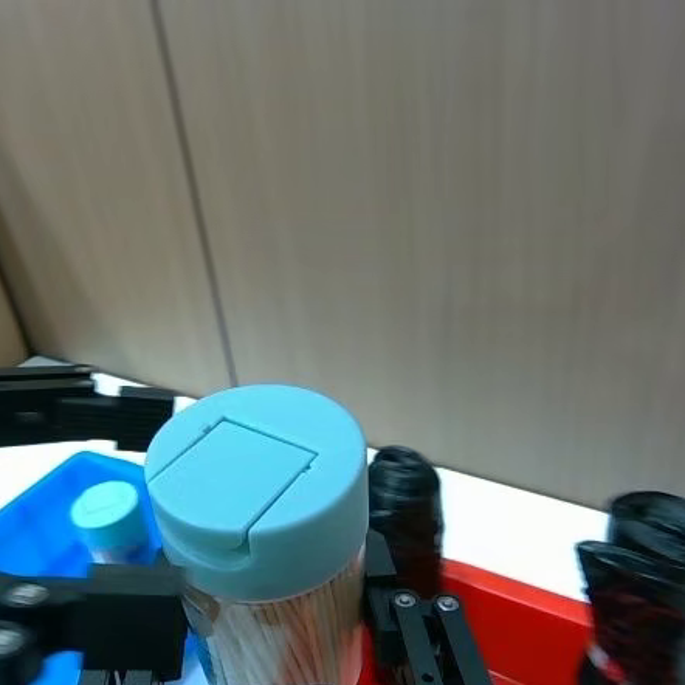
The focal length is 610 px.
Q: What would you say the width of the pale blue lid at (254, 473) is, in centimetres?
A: roughly 4.1 cm
